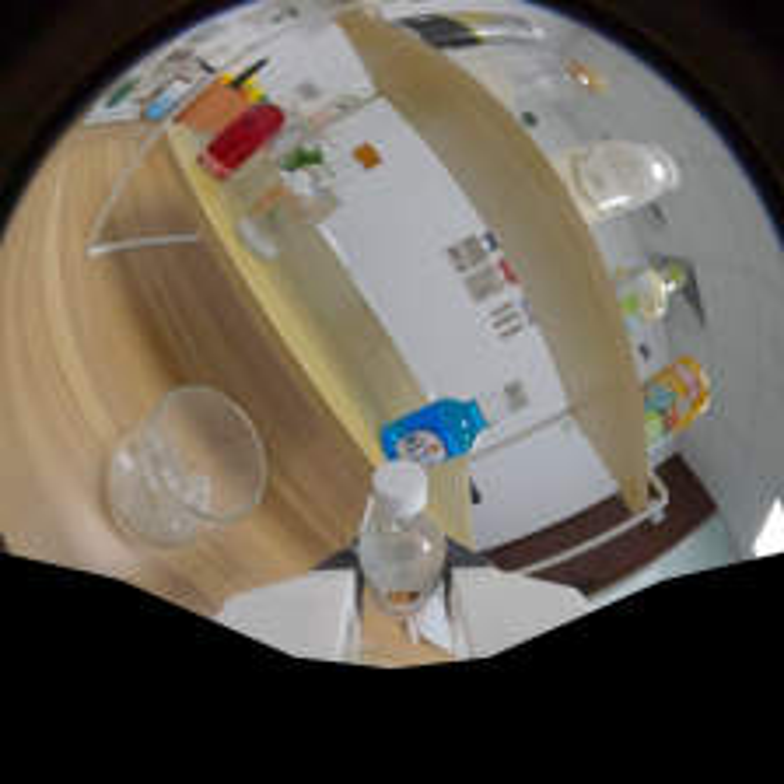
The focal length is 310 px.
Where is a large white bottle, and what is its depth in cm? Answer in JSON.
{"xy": [400, 551], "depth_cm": 9.1}
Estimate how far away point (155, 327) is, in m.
0.233
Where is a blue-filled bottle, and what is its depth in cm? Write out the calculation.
Pixel: (446, 428)
Edges: (445, 401), (466, 450)
Size in pixels = √((466 − 445)² + (450 − 401)²) = 53 px
Actual size ≈ 3.4 cm
Depth = focal length × actual size / size in pixels = 310 × 3.4 / 53 = 19.9 cm
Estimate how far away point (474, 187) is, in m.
0.223
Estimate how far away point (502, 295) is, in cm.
180.6
